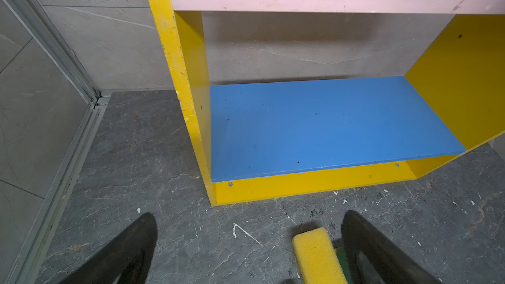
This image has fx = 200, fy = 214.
- If the gripper pushed the plain yellow rectangular foam sponge at (321,269) sideways away from itself, which way would the plain yellow rectangular foam sponge at (321,269) slide, left or right, from the camera's view?
- right
- Would you disagree or agree with calling it a mistake to say the plain yellow rectangular foam sponge at (321,269) is right of the gripper from the camera's view?
- disagree
